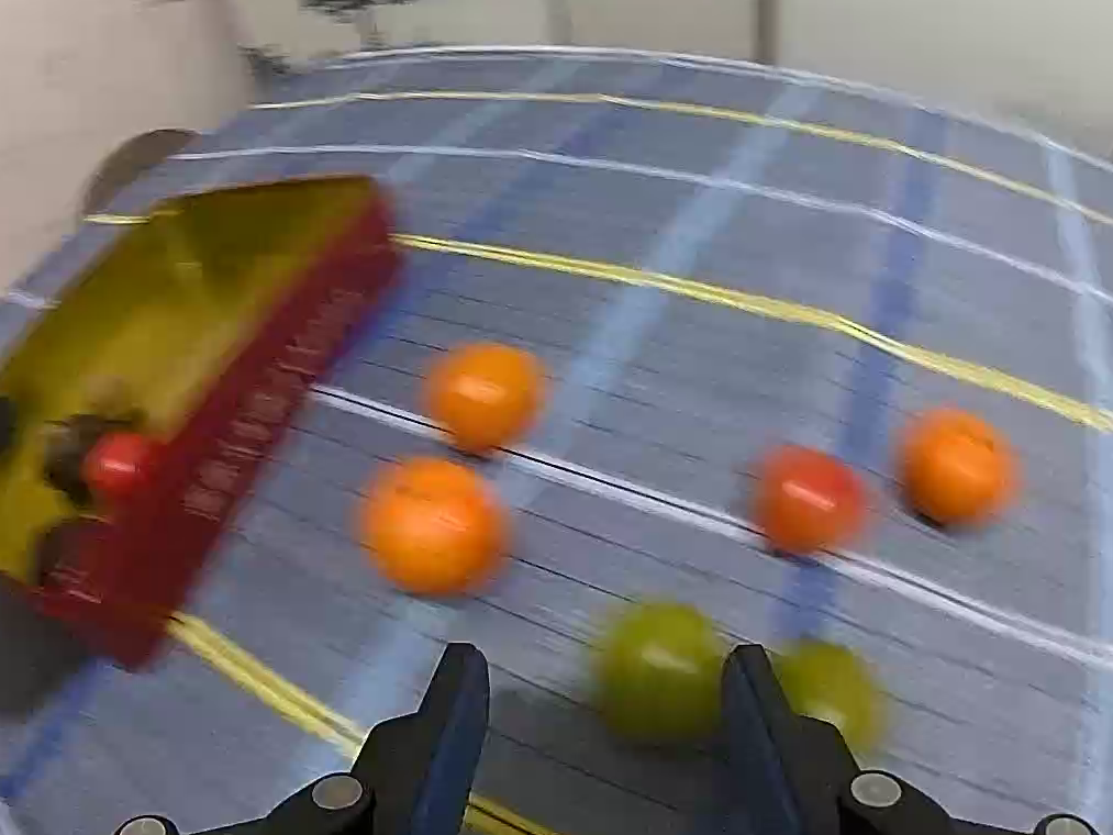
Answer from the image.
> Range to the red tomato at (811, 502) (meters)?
Its depth is about 0.181 meters.
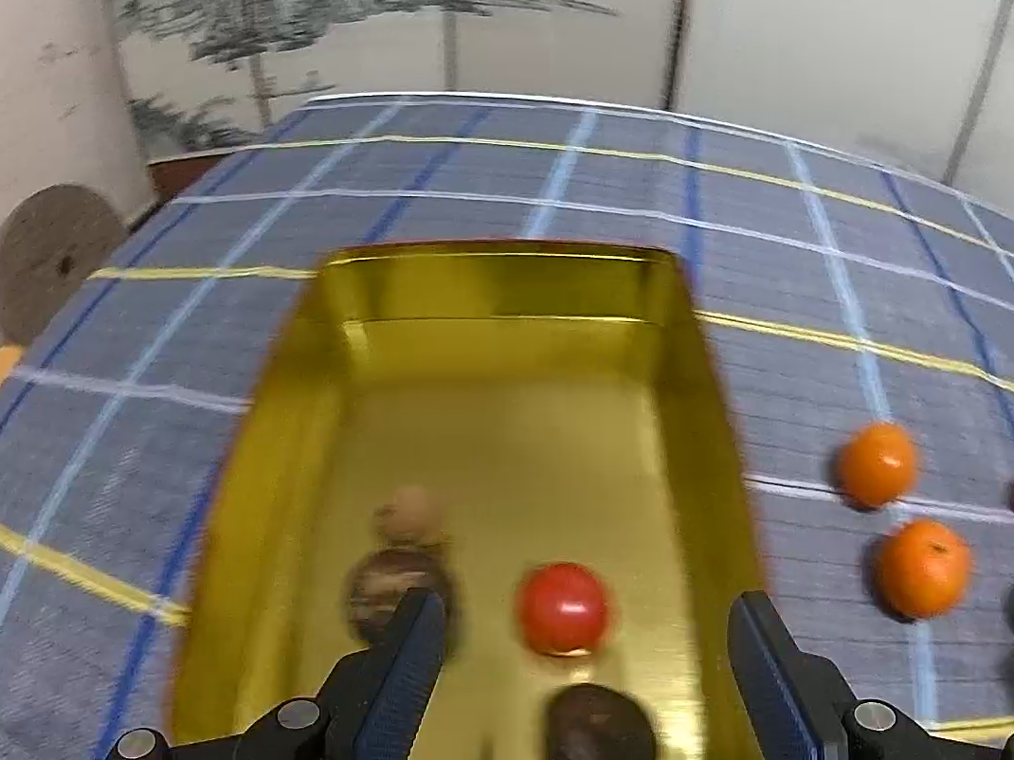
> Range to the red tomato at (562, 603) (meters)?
Its depth is about 0.178 meters.
